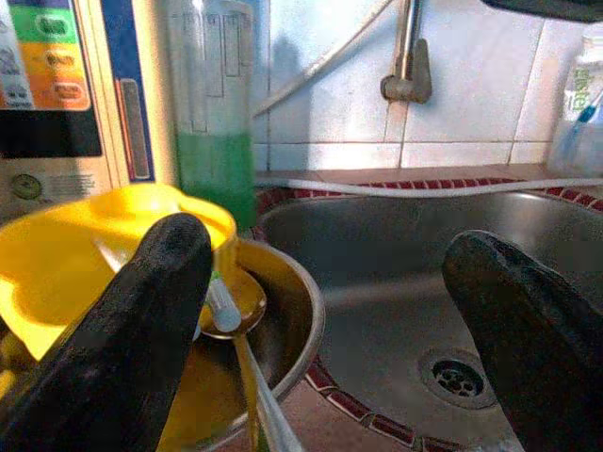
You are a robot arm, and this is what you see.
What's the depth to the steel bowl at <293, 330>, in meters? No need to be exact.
approximately 0.19 meters
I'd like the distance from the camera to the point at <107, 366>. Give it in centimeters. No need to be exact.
approximately 6 centimeters
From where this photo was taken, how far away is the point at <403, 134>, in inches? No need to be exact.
approximately 21 inches
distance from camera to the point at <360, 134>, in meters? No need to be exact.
approximately 0.51 meters
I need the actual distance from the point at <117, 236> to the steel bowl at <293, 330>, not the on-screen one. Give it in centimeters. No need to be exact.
approximately 11 centimeters
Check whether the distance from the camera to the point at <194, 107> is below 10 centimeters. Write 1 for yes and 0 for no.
0
